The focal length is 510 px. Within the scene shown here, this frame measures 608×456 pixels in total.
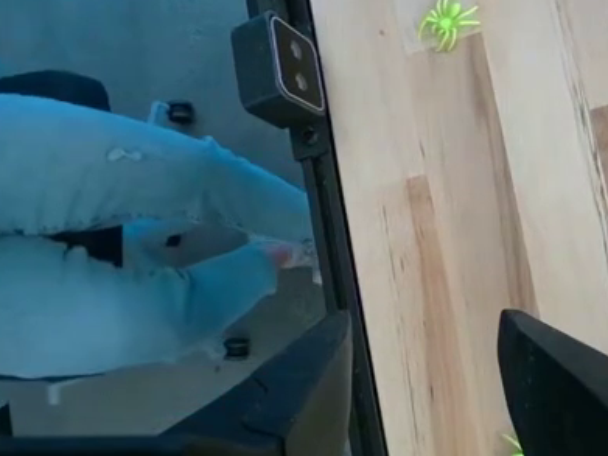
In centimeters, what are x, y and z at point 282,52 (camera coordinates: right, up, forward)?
(-1.0, 9.0, 26.5)

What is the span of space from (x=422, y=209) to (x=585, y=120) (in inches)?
3.75

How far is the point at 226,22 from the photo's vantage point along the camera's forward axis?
51.76 inches

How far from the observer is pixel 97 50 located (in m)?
1.510

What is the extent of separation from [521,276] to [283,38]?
0.175 metres

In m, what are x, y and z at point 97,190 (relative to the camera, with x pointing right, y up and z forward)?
(-0.264, 0.048, 0.708)

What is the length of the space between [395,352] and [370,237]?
0.217 ft

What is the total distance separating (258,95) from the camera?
26.1 cm

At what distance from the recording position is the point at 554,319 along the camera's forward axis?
0.785 feet

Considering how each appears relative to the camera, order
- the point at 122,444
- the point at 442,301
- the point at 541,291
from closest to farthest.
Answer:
the point at 122,444
the point at 541,291
the point at 442,301

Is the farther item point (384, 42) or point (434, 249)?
point (384, 42)

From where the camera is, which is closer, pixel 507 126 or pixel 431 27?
pixel 507 126

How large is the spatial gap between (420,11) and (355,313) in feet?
0.574

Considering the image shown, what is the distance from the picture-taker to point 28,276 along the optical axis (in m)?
0.667

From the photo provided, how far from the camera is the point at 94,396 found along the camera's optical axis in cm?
143.7

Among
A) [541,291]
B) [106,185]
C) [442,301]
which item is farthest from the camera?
[106,185]

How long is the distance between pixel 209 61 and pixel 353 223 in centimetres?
114.9

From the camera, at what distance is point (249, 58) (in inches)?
10.42

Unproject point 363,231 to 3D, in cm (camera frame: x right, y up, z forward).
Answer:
(3.5, -0.2, 28.9)

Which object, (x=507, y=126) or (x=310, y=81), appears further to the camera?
(x=310, y=81)

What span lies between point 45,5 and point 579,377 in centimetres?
185.2

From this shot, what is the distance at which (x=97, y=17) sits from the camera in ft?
4.976

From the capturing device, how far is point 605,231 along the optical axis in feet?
0.756
